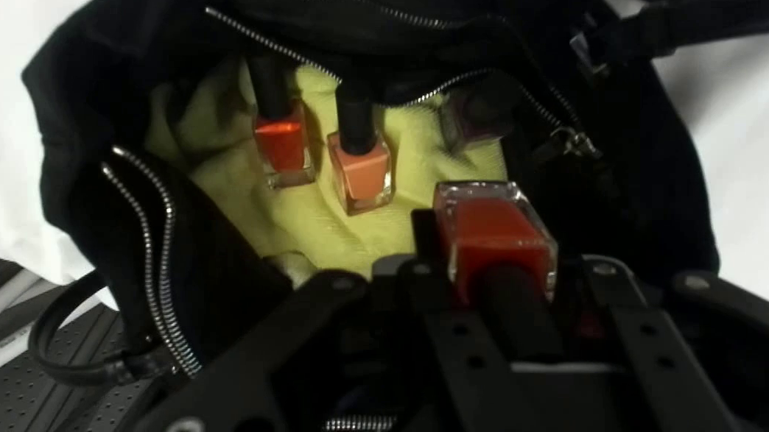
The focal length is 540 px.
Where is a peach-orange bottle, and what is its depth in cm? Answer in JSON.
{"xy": [359, 153], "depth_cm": 26.3}
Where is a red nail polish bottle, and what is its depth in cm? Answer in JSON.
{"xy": [281, 138], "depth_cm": 27.4}
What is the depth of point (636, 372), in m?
0.09
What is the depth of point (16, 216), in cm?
41.6
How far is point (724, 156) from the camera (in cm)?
30.2
